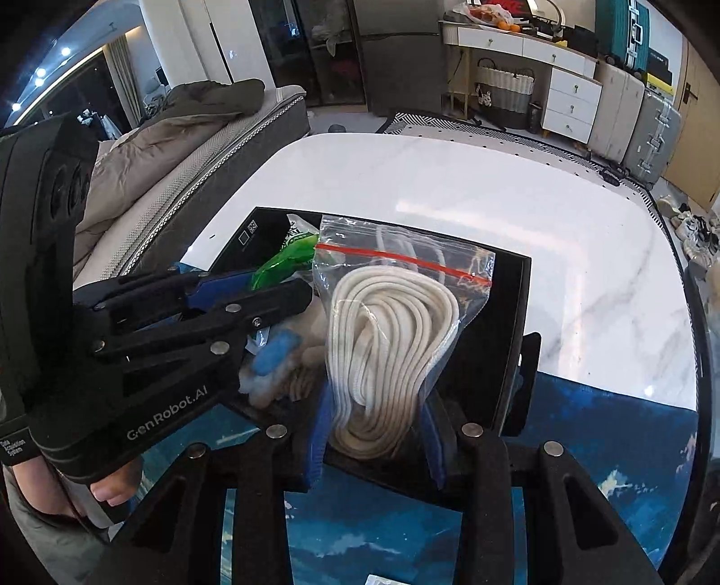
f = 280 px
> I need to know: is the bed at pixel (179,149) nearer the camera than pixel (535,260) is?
No.
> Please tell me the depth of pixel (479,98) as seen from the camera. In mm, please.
1338 mm.
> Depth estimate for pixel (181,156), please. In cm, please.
65.1 cm.
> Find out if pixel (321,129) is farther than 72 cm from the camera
Yes.
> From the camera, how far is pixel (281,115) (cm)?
82.3 cm.
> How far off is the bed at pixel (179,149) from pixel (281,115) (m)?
0.408 m.
